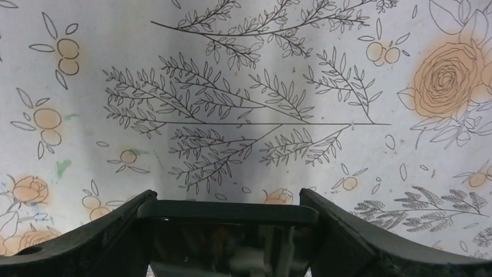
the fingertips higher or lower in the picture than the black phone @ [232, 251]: higher
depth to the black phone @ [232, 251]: 116 millimetres
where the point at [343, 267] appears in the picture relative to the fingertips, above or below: below
